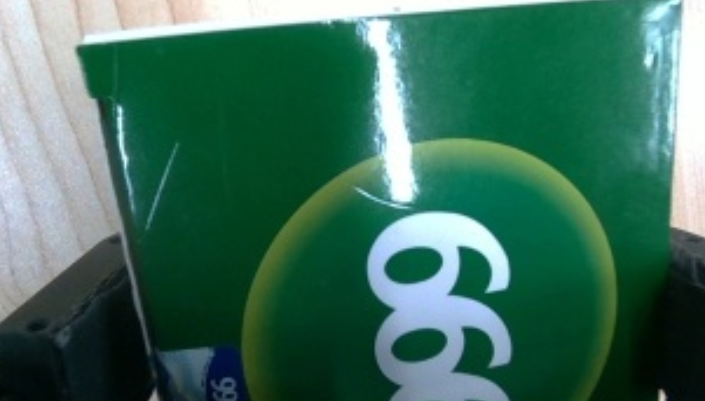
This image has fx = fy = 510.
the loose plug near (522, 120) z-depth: can't see any loose plug
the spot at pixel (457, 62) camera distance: 2.2 inches
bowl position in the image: not visible
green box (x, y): (399, 289)
